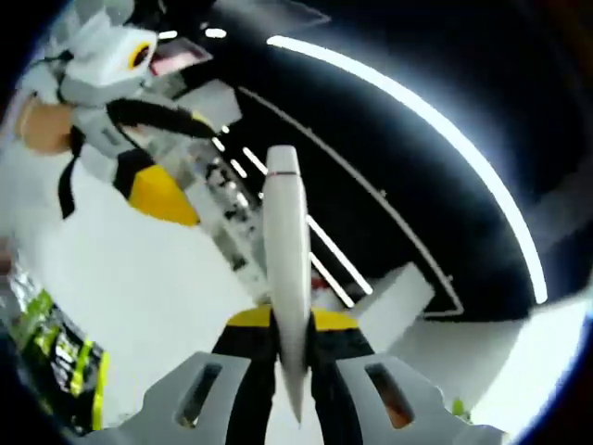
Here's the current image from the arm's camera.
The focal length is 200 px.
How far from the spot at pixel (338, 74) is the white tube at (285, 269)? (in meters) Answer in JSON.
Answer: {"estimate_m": 2.82}
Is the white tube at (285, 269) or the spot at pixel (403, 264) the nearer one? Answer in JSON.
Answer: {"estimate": "white tube at (285, 269)"}
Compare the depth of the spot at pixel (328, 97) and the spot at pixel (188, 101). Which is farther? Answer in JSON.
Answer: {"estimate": "spot at pixel (188, 101)"}
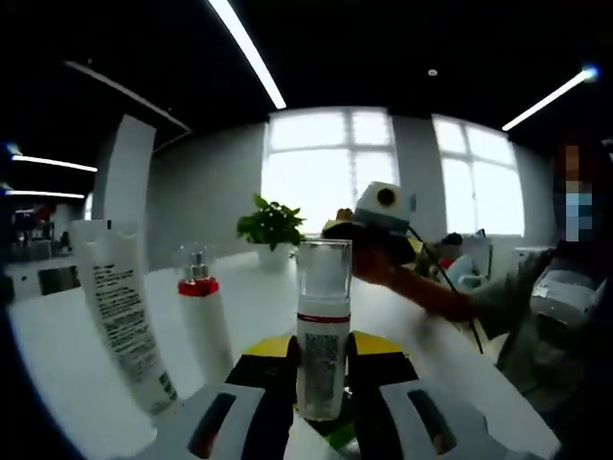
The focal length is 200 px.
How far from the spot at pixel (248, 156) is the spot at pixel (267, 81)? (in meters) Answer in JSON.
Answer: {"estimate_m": 1.13}
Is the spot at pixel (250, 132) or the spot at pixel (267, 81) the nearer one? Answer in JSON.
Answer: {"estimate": "spot at pixel (267, 81)"}
